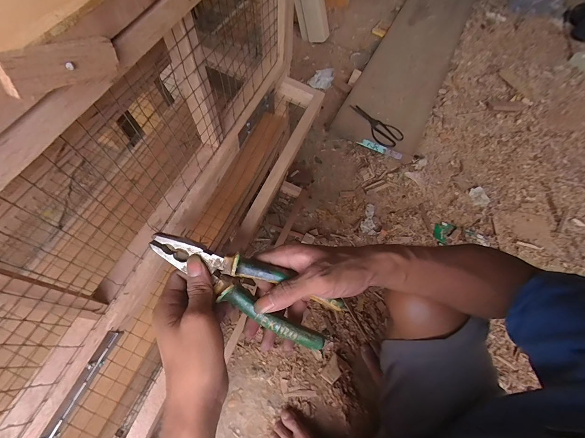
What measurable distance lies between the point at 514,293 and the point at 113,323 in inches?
16.29

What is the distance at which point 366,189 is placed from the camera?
84.0 cm

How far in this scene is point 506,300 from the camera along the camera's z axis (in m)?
0.30

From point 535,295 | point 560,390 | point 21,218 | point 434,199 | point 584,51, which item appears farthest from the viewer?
point 584,51

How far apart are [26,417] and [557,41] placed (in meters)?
1.85

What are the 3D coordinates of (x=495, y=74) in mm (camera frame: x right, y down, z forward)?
(839, -598, 1130)

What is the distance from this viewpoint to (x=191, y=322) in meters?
0.22

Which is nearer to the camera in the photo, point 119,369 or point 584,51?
point 119,369

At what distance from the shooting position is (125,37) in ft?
0.55

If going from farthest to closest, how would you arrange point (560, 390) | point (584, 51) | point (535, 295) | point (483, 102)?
point (584, 51), point (483, 102), point (535, 295), point (560, 390)

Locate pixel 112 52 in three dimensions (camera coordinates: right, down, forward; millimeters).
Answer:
(-101, -93, 153)

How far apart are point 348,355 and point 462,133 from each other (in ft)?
2.77

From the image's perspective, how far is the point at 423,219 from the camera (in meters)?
0.81

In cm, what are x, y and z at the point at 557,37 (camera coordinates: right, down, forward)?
(107.4, -73.5, 110.8)

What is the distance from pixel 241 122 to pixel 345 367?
58.3cm

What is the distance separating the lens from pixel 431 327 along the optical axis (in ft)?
1.13

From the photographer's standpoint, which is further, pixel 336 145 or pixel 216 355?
pixel 336 145

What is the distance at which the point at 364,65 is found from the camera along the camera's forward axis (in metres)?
1.08

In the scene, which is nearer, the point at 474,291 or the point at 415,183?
the point at 474,291

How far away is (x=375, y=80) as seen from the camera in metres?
0.98

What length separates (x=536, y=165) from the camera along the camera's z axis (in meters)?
0.92

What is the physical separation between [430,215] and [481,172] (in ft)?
0.87

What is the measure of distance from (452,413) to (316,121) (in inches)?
33.77
